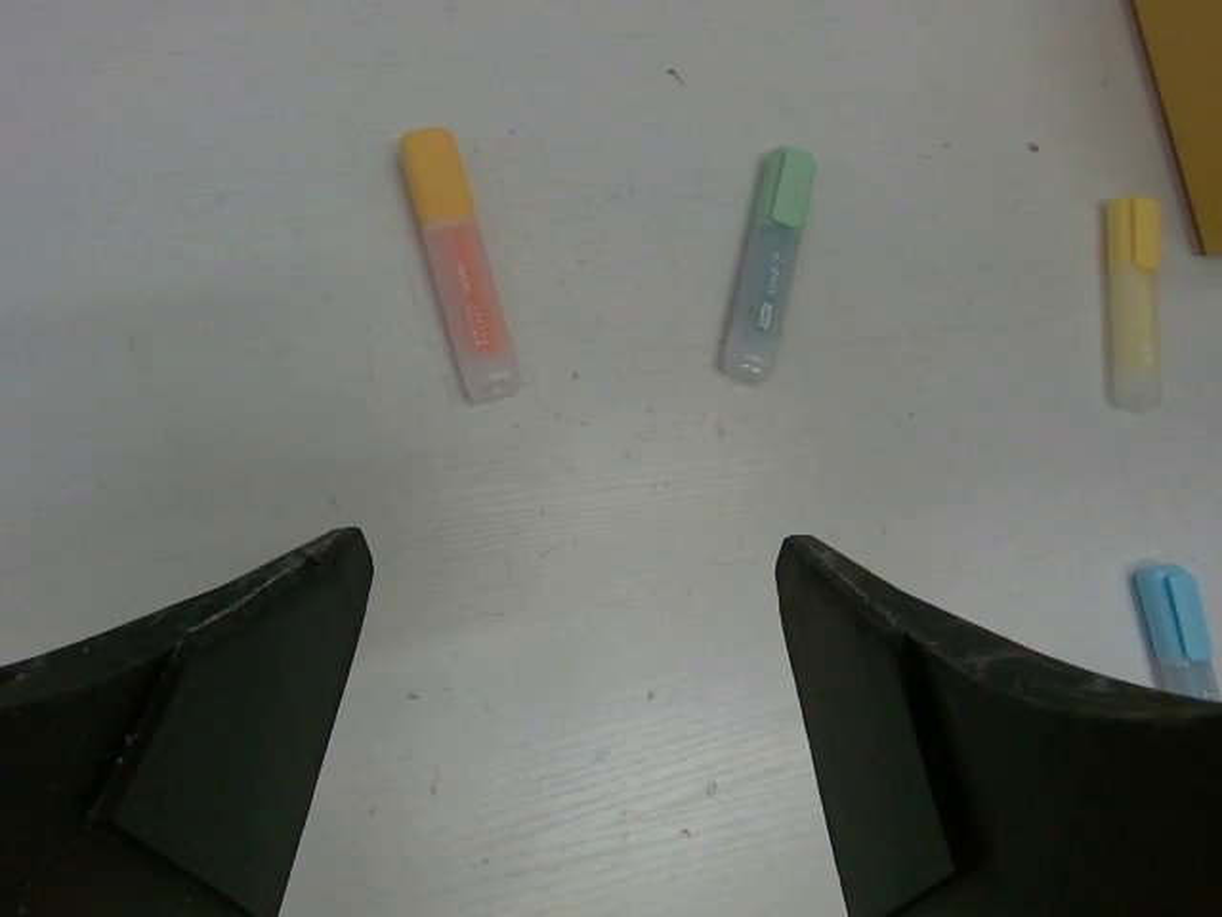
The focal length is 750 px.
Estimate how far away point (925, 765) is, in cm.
8.3
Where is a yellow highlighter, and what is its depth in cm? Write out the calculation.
Location: (1135, 234)
Edges: (1132, 197), (1135, 411)
Size in pixels = √((1135 − 1132)² + (411 − 197)²) = 214 px
True size ≈ 11.5 cm
Depth = focal length × true size / size in pixels = 750 × 11.5 / 214 = 40.3 cm
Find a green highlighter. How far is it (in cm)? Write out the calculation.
Location: (783, 199)
Edges: (744, 258), (793, 269)
Size in pixels = √((793 − 744)² + (269 − 258)²) = 50 px
True size ≈ 2.3 cm
Depth = focal length × true size / size in pixels = 750 × 2.3 / 50 = 34.5 cm
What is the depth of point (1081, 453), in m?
0.374
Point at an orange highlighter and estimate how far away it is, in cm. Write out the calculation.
Location: (430, 157)
Edges: (423, 130), (496, 399)
Size in pixels = √((496 − 423)² + (399 − 130)²) = 279 px
True size ≈ 11.7 cm
Depth = focal length × true size / size in pixels = 750 × 11.7 / 279 = 31.5 cm
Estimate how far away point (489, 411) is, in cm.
31.3
